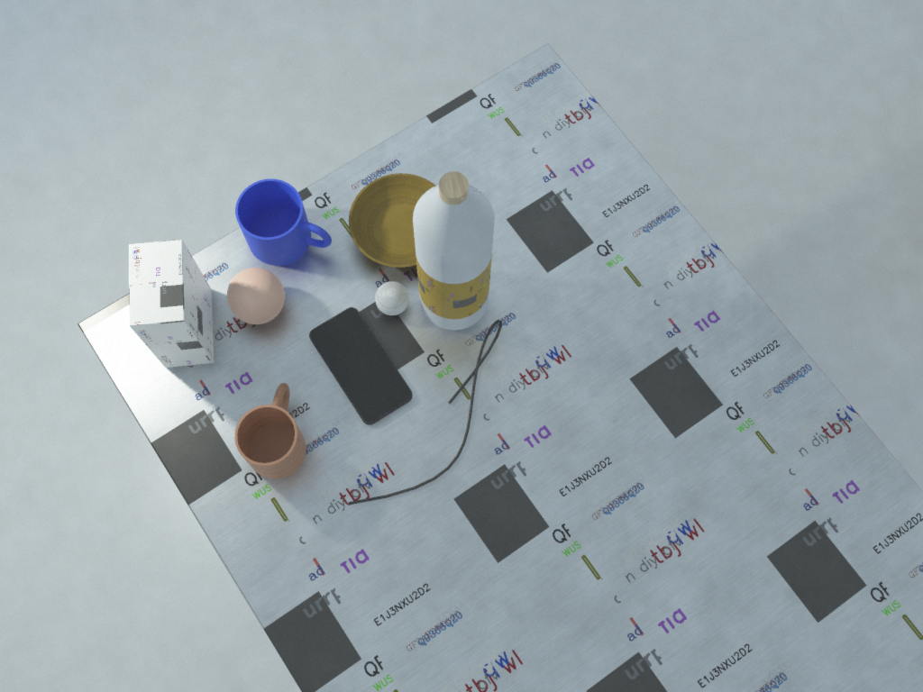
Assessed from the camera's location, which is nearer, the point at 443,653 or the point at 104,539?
the point at 443,653

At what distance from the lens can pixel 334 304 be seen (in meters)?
1.348

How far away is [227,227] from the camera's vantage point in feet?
6.720

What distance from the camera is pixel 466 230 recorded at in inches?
43.20

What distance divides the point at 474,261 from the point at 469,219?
0.069 metres

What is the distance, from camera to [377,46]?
218.2 centimetres

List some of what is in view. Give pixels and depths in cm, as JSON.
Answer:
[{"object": "mug", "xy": [271, 438], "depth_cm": 128.7}, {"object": "box", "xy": [170, 304], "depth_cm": 118.3}]

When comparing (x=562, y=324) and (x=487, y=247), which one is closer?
(x=487, y=247)

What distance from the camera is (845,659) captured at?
1.211 m

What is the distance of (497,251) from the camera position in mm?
1373

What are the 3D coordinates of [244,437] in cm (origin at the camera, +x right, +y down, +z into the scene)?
(-25.8, 10.9, 125.5)

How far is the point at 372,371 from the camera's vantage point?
51.60 inches

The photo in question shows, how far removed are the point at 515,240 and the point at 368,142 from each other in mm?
820

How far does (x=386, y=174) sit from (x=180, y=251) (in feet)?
1.065

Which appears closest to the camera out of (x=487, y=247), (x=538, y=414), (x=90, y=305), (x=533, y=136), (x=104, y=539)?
(x=487, y=247)

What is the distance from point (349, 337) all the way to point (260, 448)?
0.575ft

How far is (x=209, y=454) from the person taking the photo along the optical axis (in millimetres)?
1284

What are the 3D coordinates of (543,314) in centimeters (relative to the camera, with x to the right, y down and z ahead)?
(10.5, -4.1, 134.5)
